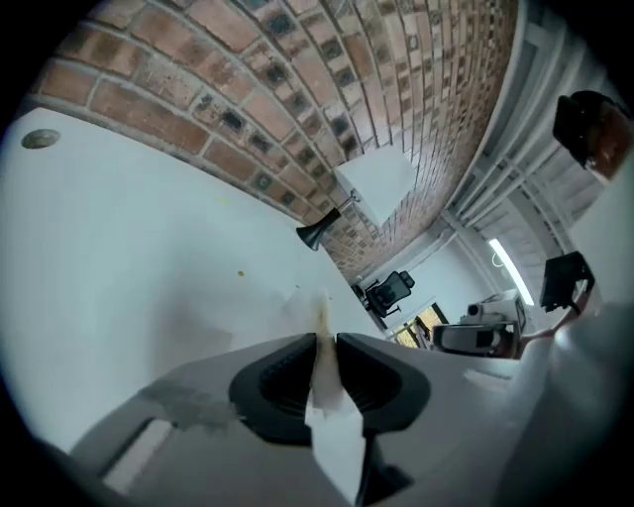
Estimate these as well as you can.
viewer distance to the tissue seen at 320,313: 5.4 inches
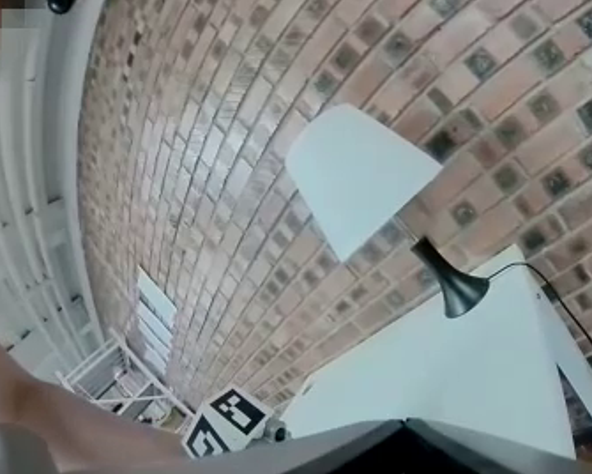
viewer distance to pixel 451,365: 10.6 inches
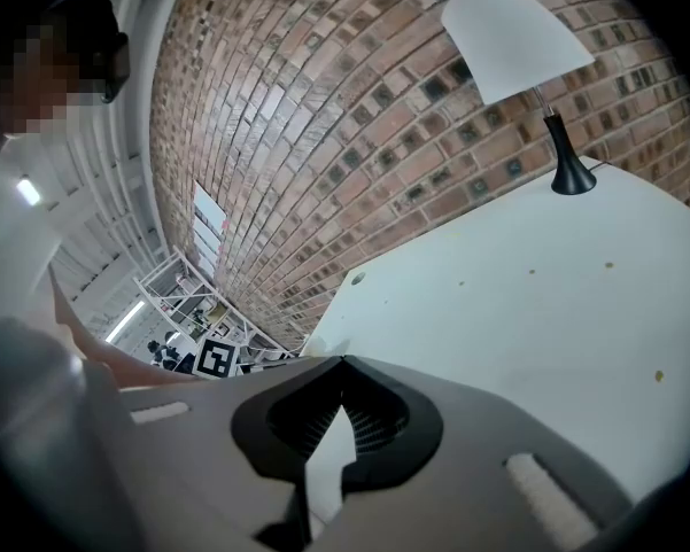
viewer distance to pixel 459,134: 10.8 inches
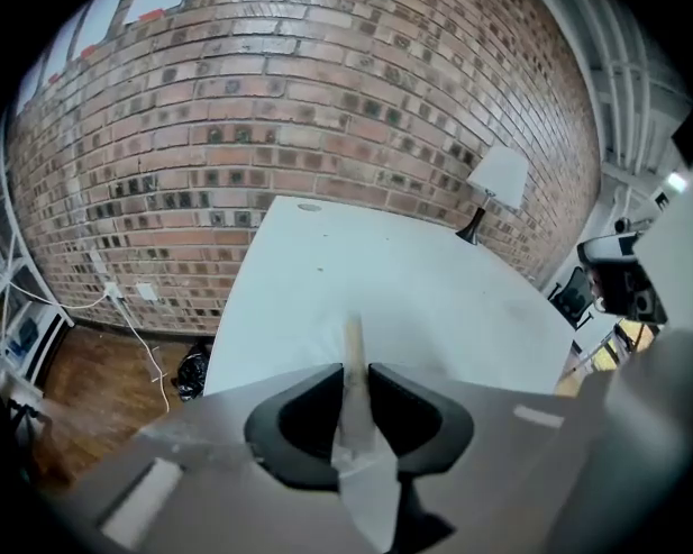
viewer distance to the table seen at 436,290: 9.3 inches
